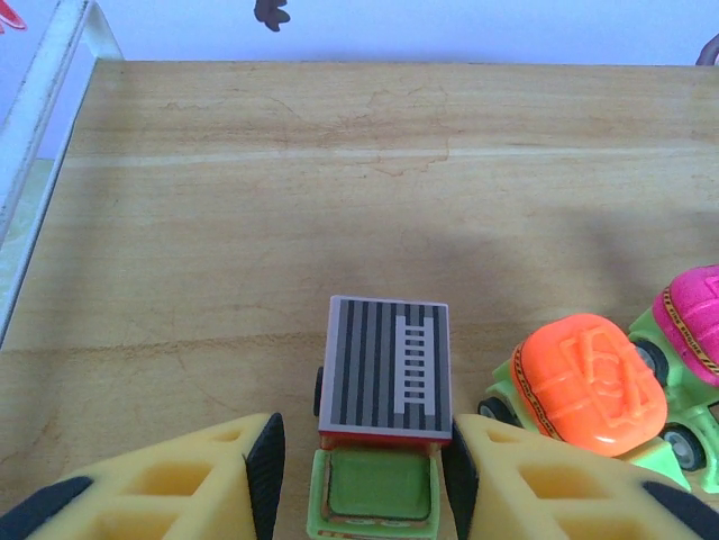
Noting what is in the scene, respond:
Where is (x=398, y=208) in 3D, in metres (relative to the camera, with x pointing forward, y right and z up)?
(0.154, 0.013, 0.021)

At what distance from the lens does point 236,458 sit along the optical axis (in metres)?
0.069

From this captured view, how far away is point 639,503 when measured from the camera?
5.7 cm

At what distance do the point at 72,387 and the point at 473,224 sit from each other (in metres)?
0.131

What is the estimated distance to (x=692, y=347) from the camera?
0.109 meters

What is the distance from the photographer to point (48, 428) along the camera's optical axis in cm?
11.4

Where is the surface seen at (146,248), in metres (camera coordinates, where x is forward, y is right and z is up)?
(0.141, -0.068, 0.007)

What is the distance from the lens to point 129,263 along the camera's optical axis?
13.8 centimetres

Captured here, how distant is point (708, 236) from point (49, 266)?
22.2 centimetres

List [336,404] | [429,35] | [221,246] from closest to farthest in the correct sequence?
[336,404]
[221,246]
[429,35]

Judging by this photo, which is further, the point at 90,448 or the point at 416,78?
the point at 416,78

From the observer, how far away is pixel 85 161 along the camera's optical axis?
15.6 centimetres

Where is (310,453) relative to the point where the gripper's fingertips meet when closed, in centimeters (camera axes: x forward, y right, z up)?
(1.9, -1.4, -1.8)

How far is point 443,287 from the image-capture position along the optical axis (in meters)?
0.140

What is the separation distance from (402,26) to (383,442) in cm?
41.3

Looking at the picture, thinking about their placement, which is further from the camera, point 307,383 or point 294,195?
point 294,195

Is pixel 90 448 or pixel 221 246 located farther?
pixel 221 246

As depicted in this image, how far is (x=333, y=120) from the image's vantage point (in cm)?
17.2

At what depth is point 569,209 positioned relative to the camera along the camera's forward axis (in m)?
0.159

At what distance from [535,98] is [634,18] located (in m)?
0.311

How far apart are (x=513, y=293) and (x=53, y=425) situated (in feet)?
0.447

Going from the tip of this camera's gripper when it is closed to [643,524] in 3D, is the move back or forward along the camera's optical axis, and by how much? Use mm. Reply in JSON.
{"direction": "back", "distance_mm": 42}

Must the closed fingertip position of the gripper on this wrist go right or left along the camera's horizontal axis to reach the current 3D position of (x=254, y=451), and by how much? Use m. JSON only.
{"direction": "left", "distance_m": 0.018}

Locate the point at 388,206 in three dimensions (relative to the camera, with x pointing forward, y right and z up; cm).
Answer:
(15.4, 1.0, 2.2)

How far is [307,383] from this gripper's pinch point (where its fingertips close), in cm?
3.2

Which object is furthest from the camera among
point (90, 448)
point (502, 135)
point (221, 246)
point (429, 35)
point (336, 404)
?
point (429, 35)

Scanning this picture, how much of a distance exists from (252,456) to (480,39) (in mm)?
445
